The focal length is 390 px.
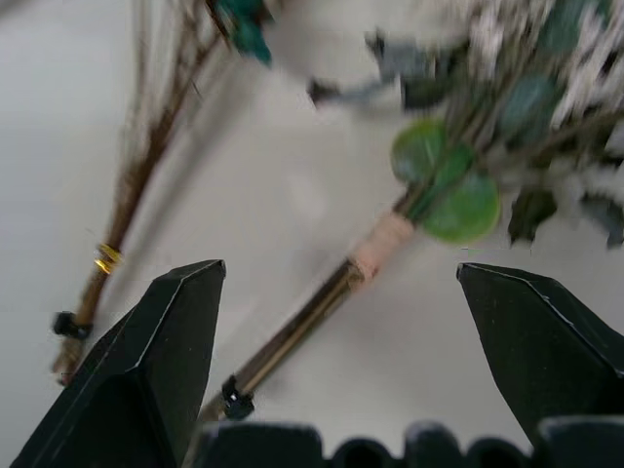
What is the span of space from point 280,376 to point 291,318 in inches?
0.88

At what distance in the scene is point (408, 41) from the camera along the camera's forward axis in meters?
0.17

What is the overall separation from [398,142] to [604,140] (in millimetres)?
72

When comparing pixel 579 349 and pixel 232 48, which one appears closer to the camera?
pixel 579 349

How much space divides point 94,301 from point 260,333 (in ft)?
0.22

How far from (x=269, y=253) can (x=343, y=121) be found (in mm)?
64

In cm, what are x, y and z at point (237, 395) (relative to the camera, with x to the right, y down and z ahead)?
(-2.6, 6.0, 14.2)

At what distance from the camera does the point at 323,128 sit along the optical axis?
164 mm

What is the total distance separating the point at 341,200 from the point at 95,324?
11.0 centimetres

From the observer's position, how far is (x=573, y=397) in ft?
0.21

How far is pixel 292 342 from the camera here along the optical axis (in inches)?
5.74

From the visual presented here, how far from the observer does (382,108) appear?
0.17 meters

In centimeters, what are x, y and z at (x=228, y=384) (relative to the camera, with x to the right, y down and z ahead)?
(-3.0, 5.7, 14.3)

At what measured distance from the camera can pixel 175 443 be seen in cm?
6.6

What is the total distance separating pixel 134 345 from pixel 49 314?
117mm

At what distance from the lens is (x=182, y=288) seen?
75mm

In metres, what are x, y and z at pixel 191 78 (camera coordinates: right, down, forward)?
(-0.050, -0.066, 0.166)

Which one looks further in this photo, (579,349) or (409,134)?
(409,134)

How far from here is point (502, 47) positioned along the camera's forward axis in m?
0.12

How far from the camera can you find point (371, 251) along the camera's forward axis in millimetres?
141

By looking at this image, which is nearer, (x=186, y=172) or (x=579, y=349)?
(x=579, y=349)
